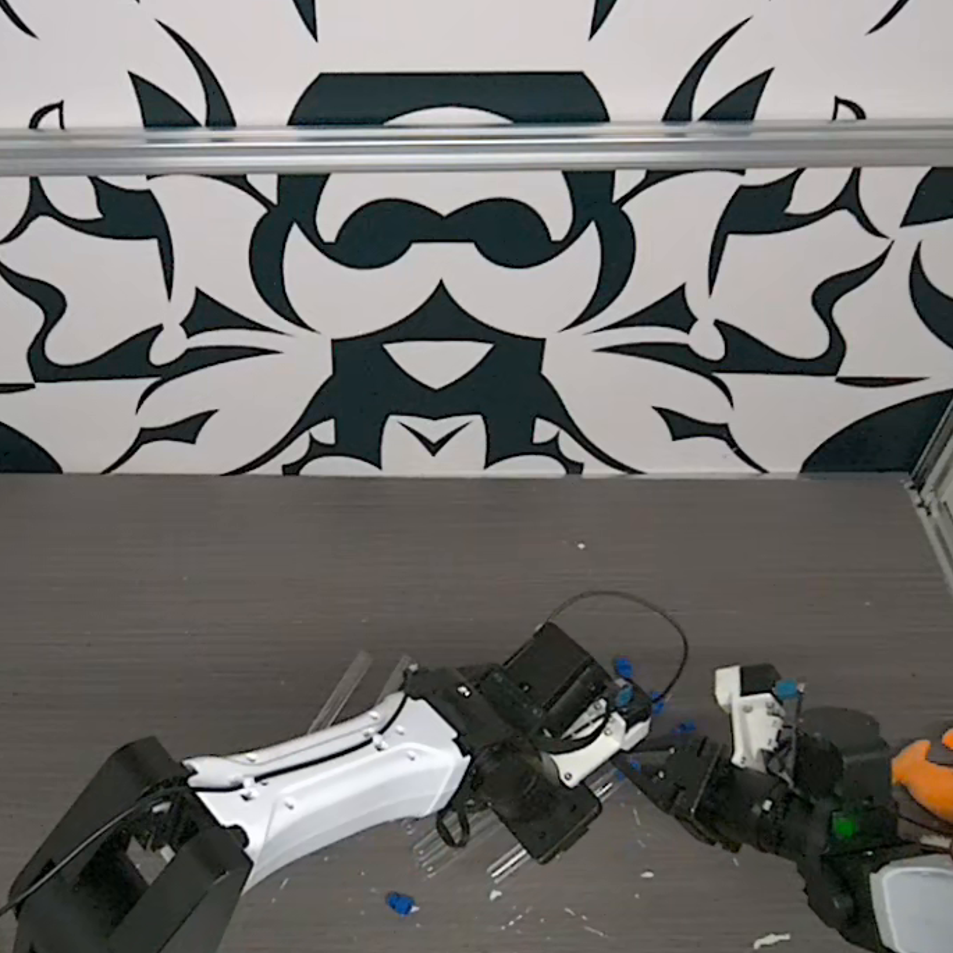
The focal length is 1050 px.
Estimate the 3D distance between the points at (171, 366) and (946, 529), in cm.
93.7
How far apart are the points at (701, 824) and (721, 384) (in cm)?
58.7
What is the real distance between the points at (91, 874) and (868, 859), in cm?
50.2
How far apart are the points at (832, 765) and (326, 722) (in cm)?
47.0
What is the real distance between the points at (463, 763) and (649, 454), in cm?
75.5
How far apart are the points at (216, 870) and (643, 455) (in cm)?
93.6
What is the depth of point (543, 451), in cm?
126.5
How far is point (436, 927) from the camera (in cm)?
90.1
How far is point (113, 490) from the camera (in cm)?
126.4
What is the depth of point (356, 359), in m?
1.166
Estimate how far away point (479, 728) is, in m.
0.647
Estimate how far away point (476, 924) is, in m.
0.900
